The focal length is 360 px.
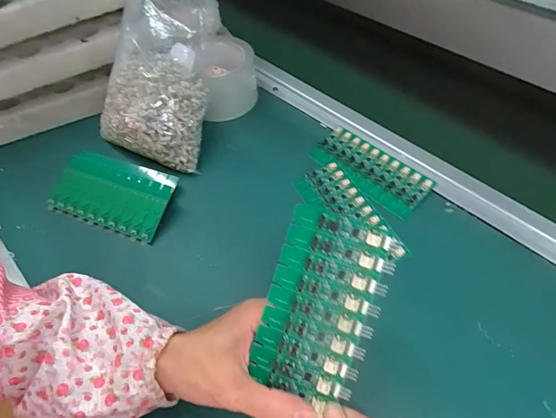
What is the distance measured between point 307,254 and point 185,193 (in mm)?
226

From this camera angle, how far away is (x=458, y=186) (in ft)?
1.283

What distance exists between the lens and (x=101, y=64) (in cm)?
45.6

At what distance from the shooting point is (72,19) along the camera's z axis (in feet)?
1.377

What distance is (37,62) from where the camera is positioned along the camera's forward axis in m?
0.427

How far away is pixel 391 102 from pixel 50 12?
516 mm

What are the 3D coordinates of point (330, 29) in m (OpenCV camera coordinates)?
(0.094, -0.322, 0.640)

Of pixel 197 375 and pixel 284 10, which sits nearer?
pixel 197 375

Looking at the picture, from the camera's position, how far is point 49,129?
1.567ft

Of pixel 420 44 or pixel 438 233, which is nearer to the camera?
pixel 438 233

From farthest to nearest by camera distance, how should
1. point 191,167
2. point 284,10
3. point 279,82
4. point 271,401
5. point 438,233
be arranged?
point 284,10, point 279,82, point 191,167, point 438,233, point 271,401

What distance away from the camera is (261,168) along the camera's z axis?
0.425 meters

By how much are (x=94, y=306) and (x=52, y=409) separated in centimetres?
7.2

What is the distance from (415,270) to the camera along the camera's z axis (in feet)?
1.208

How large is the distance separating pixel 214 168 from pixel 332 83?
0.370 metres

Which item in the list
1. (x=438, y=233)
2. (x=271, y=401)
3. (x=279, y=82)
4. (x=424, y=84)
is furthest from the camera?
(x=424, y=84)

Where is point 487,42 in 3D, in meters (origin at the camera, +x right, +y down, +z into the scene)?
(0.300, -0.238, 0.512)

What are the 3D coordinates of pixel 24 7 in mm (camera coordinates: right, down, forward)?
(-277, -220, 390)

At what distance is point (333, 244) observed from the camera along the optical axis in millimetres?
224

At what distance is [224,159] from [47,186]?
20.4 centimetres

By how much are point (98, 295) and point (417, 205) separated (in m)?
0.316

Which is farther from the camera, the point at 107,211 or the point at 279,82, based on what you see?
the point at 279,82

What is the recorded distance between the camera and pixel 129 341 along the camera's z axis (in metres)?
0.245
